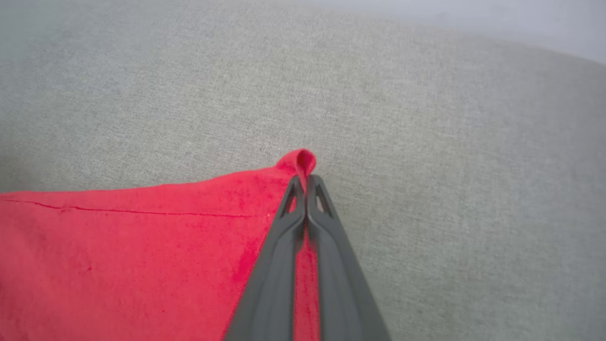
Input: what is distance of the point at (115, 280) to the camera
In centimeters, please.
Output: 16.2 centimetres from the camera.
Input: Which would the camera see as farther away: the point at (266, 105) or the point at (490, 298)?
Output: That's the point at (266, 105).
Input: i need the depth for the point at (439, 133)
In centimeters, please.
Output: Roughly 19.5 centimetres from the viewpoint.
